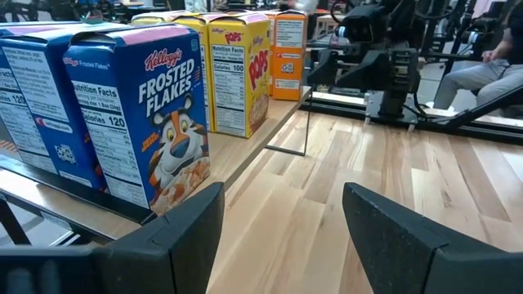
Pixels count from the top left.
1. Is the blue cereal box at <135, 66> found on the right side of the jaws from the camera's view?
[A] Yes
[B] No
B
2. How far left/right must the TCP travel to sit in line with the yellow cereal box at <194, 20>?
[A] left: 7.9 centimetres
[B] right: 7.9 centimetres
A
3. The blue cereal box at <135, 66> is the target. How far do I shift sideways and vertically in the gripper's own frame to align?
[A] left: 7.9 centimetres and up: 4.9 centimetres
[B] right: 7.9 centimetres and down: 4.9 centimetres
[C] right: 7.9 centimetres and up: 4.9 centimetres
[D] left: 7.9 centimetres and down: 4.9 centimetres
A
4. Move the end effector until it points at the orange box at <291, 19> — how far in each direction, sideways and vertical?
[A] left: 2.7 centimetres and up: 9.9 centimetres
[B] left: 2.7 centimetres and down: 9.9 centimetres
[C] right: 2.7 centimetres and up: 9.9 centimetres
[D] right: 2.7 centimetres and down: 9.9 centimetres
C
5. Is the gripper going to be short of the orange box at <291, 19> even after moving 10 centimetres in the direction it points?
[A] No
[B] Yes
B
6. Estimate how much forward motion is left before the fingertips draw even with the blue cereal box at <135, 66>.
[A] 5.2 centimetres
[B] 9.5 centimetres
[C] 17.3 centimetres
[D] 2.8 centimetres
A
